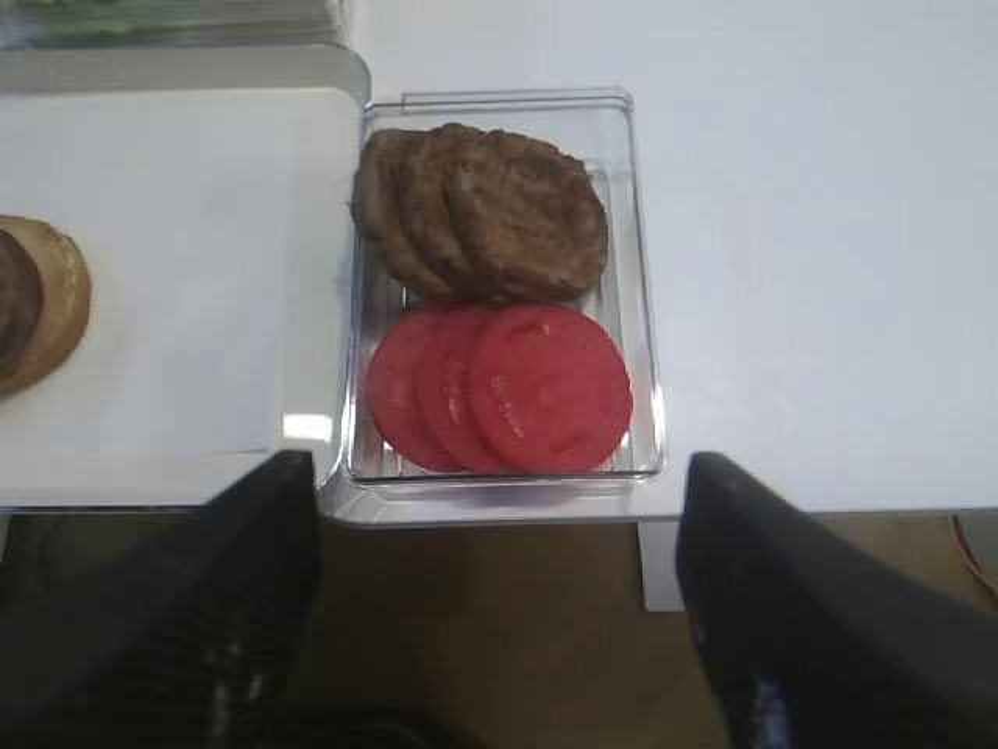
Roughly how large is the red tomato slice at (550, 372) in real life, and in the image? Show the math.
Actual size ≈ 7.9 cm
Edge pixels: (550, 306), (550, 470)
Size in the image = 470 - 306 = 164 px
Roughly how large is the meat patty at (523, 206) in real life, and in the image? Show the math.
Actual size ≈ 8.7 cm
Edge pixels: (489, 133), (566, 300)
Size in the image = √((566 - 489)² + (300 - 133)²) = 184 px
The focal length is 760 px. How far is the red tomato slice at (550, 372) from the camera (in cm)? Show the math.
Depth = focal length × actual size / size in the image = 760 × 7.9 / 164 = 36.6 cm
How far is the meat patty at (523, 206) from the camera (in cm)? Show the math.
Depth = focal length × actual size / size in the image = 760 × 8.7 / 184 = 35.9 cm
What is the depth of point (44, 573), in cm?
103.7
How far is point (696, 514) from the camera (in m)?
0.112
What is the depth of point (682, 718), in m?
1.041
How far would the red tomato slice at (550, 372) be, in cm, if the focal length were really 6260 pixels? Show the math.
Depth = focal length × actual size / size in the image = 6260 × 7.9 / 164 = 301.5 cm
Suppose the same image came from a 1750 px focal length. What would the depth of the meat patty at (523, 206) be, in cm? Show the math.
Depth = focal length × actual size / size in the image = 1750 × 8.7 / 184 = 82.7 cm
